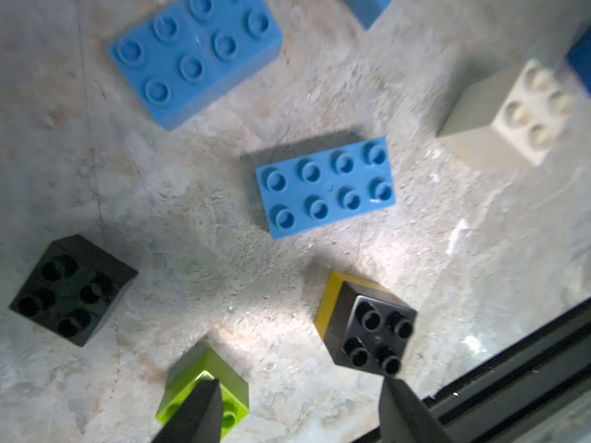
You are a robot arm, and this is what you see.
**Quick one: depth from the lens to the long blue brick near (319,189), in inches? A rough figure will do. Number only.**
5

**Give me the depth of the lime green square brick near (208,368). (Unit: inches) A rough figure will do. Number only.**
5

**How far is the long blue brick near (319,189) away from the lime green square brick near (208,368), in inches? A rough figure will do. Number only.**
4

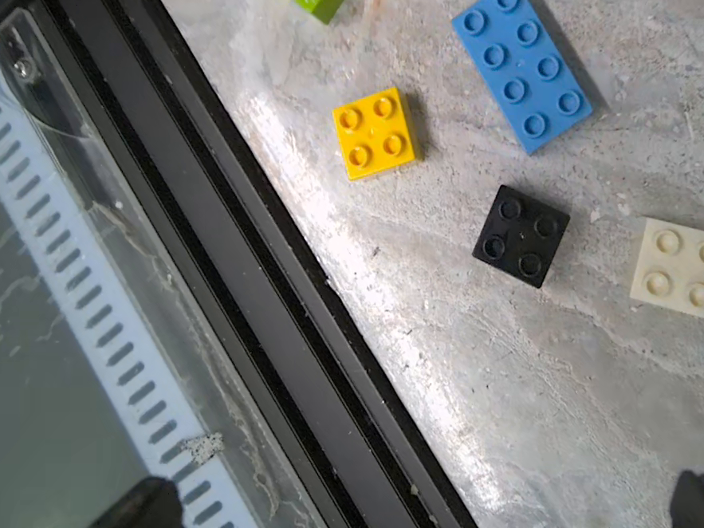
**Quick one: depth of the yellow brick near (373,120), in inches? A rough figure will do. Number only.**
9

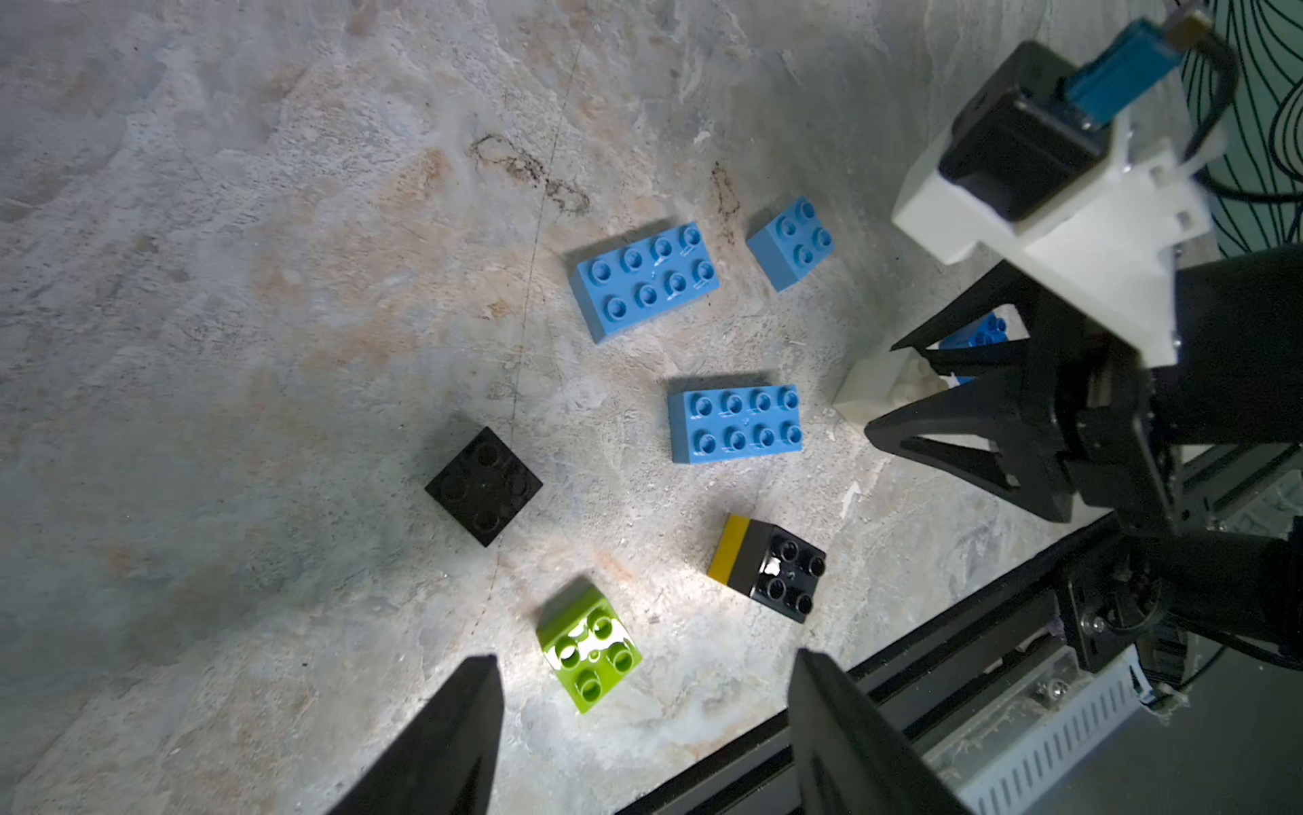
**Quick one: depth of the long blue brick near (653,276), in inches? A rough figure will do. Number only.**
8

